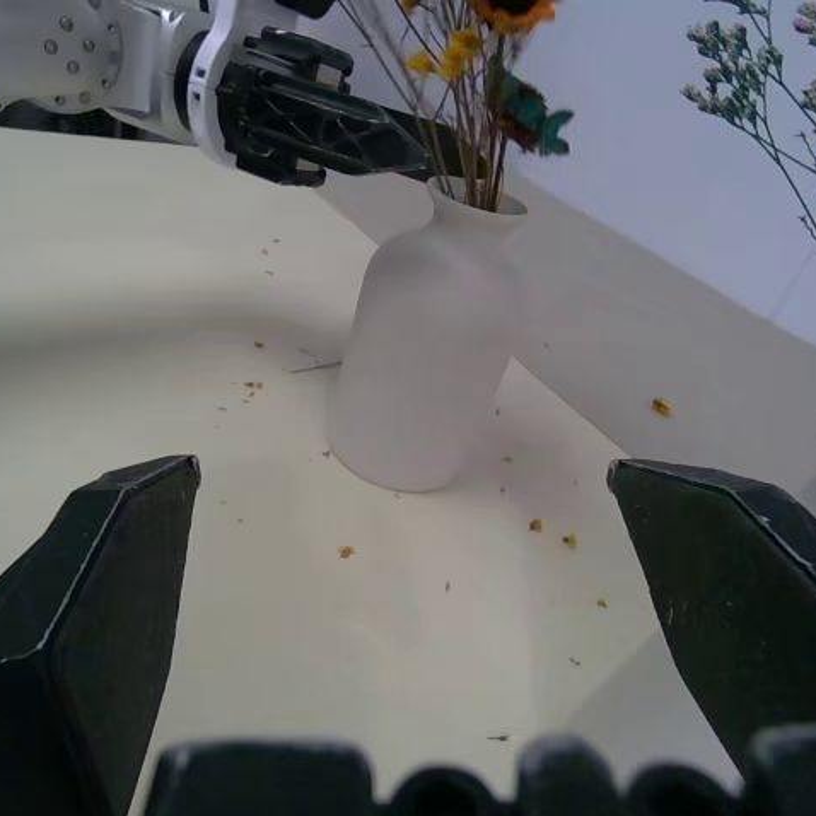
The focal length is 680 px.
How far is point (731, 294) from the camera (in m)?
0.696
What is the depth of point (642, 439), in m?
0.455
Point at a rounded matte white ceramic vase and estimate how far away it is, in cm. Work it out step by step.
Position in the image: (425, 343)
Opposite edges: (356, 311), (508, 361)
Span in pixels = sqrt((508 - 356)^2 + (361 - 311)^2) = 160 px
Physical span: about 7.4 cm
Distance = focal length * physical span / span in pixels = 680 * 7.4 / 160 = 31.4 cm
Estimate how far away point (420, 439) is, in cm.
31.4
